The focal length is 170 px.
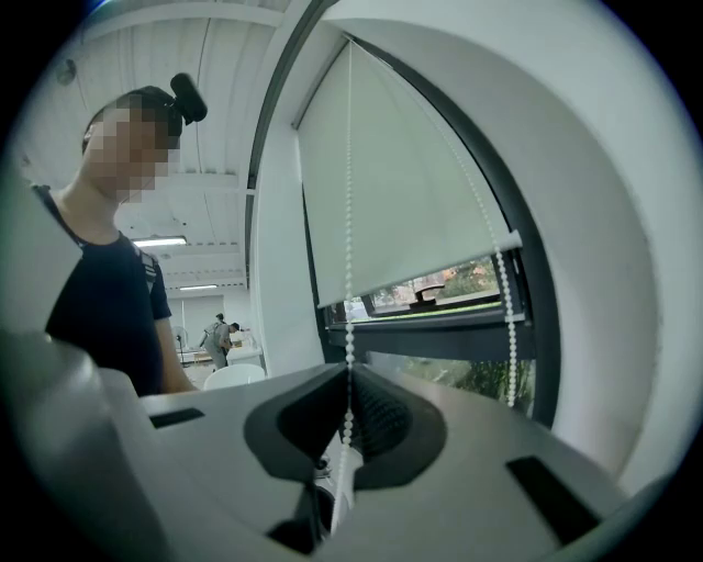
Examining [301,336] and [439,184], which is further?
[301,336]

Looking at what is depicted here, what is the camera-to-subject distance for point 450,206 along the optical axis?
0.257 meters

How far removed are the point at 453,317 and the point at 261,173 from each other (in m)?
1.045

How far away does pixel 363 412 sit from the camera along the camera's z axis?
8.6 centimetres

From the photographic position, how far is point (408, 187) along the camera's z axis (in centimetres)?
32.4

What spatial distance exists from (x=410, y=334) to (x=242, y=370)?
2108 mm

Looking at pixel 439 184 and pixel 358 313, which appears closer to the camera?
pixel 439 184

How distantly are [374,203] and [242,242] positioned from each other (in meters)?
3.018

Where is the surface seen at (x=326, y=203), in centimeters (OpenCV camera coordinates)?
(-11.2, -33.5, 64.7)

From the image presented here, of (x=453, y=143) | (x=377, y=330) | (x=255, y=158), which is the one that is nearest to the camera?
(x=453, y=143)

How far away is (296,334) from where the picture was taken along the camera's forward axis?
675 mm

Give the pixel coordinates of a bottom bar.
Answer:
(419, 273)

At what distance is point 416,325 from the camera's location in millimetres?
359

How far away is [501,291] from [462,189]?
7.24 inches

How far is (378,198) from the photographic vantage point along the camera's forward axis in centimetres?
39.9

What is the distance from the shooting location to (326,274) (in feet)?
2.273

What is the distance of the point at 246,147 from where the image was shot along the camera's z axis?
1054mm

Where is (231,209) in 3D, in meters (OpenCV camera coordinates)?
(-1.748, -1.065, 1.929)
